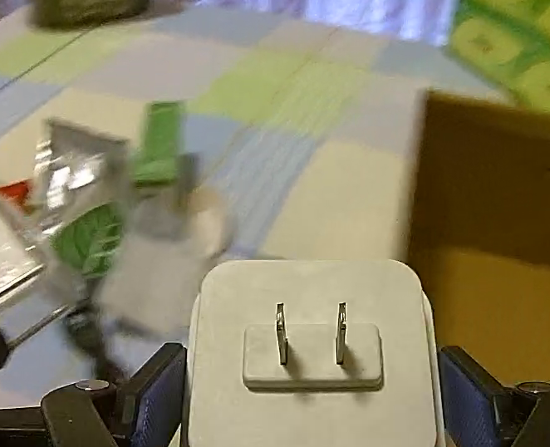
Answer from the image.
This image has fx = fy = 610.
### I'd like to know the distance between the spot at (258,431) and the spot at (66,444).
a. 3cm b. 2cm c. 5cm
c. 5cm

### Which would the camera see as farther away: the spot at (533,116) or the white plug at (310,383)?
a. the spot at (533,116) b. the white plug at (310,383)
a. the spot at (533,116)

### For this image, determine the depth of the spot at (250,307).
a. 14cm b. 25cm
a. 14cm

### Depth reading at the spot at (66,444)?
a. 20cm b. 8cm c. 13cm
b. 8cm

